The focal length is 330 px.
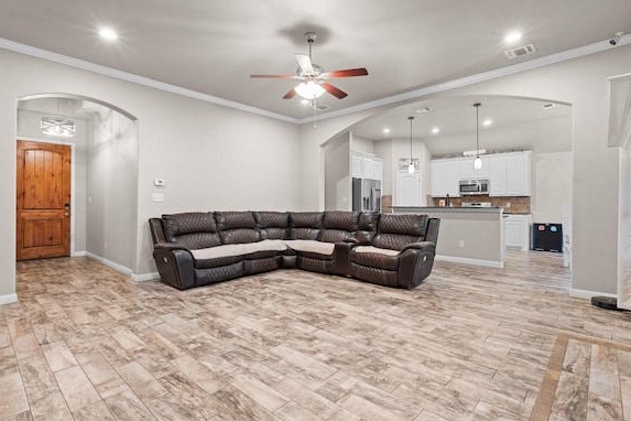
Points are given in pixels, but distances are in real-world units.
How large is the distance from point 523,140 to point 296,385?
8.28 meters

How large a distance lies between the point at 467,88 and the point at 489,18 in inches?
61.4

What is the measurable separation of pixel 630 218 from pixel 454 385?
114 inches

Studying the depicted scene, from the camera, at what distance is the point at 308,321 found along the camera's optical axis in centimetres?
310

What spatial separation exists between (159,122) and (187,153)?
23.5 inches

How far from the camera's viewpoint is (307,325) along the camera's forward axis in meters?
2.99

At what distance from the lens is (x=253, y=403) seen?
6.05 feet

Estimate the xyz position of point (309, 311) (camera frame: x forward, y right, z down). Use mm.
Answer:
(3375, -54, 1045)

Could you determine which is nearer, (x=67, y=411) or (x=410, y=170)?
(x=67, y=411)

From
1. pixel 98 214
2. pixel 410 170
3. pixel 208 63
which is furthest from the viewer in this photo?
pixel 410 170

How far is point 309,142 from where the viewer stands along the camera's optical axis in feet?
22.6

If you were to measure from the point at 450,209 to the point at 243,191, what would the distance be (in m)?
4.03

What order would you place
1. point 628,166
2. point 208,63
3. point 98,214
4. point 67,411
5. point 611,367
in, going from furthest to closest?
1. point 98,214
2. point 208,63
3. point 628,166
4. point 611,367
5. point 67,411

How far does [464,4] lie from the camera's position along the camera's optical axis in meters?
2.93

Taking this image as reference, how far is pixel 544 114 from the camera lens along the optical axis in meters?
6.32

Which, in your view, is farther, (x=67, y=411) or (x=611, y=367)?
(x=611, y=367)

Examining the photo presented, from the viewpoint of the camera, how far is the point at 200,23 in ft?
10.8

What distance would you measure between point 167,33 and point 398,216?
3.77 metres

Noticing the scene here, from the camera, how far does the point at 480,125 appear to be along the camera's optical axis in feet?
23.6

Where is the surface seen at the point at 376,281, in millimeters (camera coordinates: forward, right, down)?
(4416, 828, 968)

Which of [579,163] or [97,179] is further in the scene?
[97,179]

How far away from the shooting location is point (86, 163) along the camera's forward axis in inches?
275

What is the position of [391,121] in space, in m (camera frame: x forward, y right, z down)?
(7.16, 1.68, -1.95)
